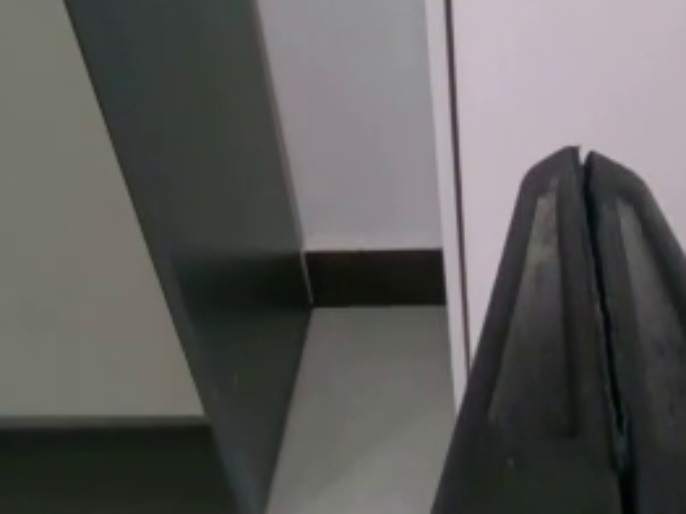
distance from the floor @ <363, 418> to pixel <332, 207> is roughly 203 millimeters
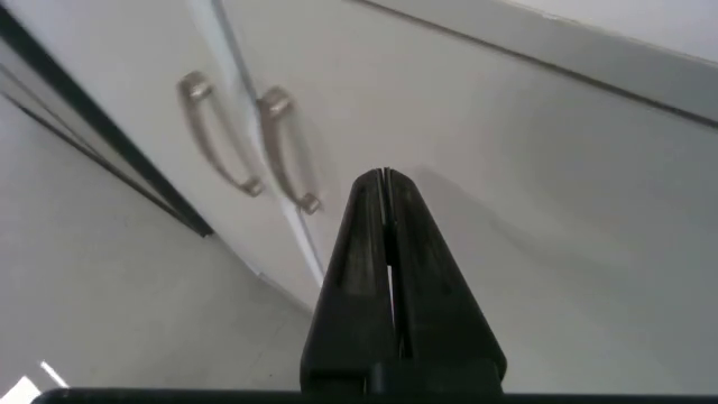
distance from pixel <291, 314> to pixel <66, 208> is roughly 758 millimeters
